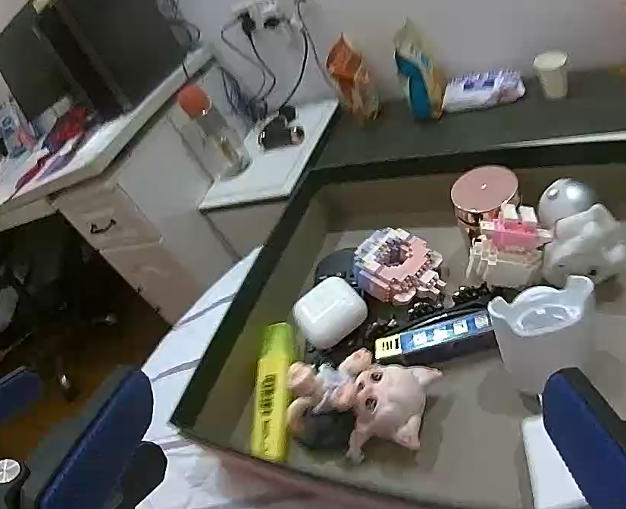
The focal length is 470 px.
What's the depth to the pig at (x=392, y=399)?
Answer:
approx. 233 mm
What's the depth to point (x=190, y=48)?
Answer:
approx. 1247 mm
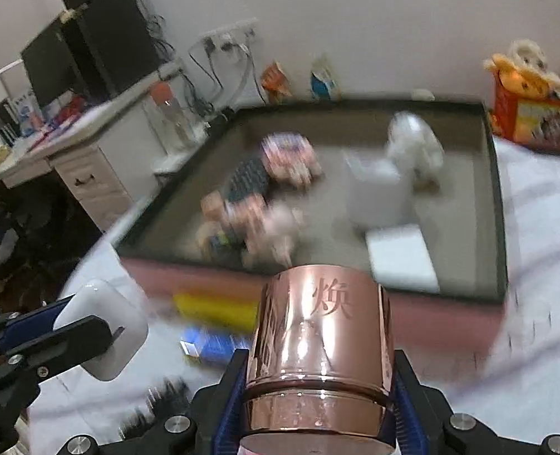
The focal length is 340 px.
What's the depth to the rose-gold metal cup at (x=320, y=353)?
Answer:
approx. 84 mm
What's the depth to the blue box at (x=209, y=346)?
Answer:
approx. 217 mm
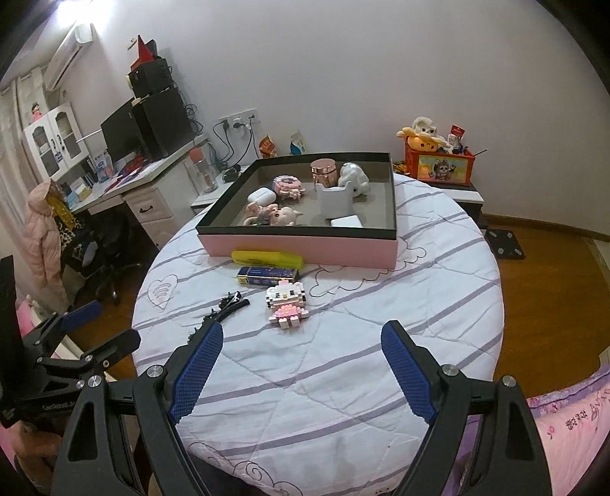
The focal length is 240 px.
What's the depth to the black hair clip at (x=227, y=303)?
Answer:
approx. 281 mm
What's the depth to the blue packet at (x=267, y=275)?
Answer:
approx. 294 mm
